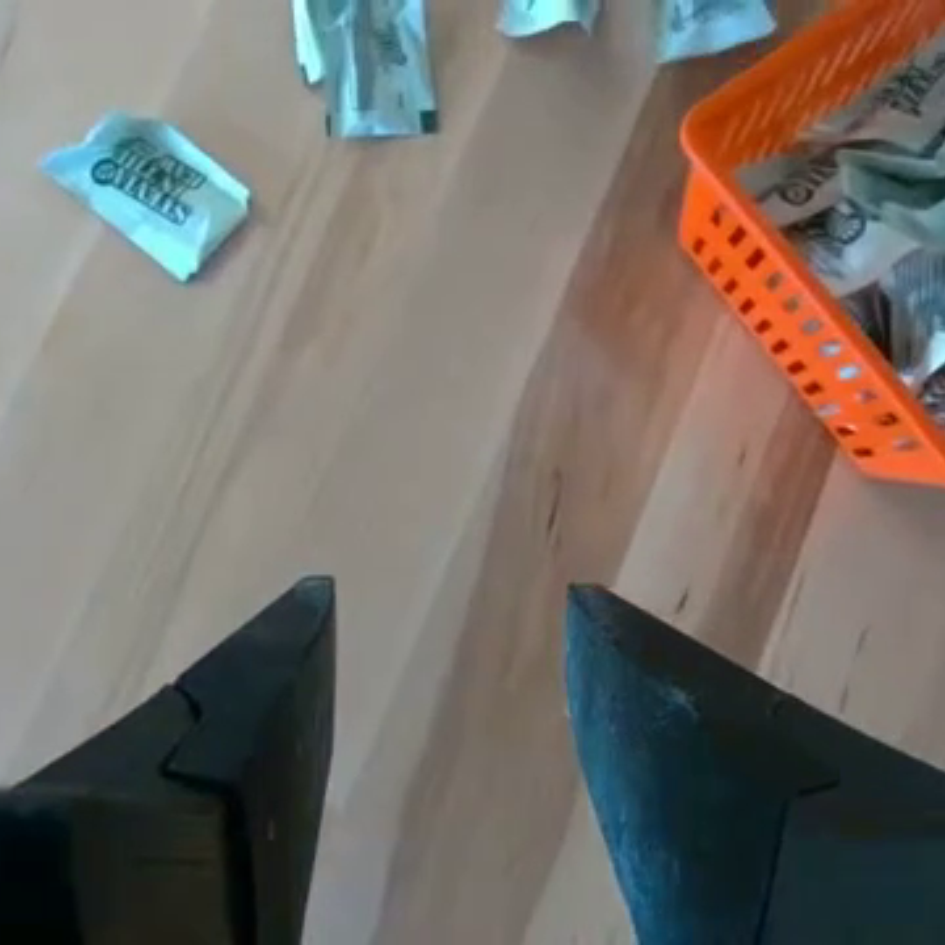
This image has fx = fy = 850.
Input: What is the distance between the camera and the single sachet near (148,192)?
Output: 25.3 cm.
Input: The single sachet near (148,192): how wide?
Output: 3.5 cm.
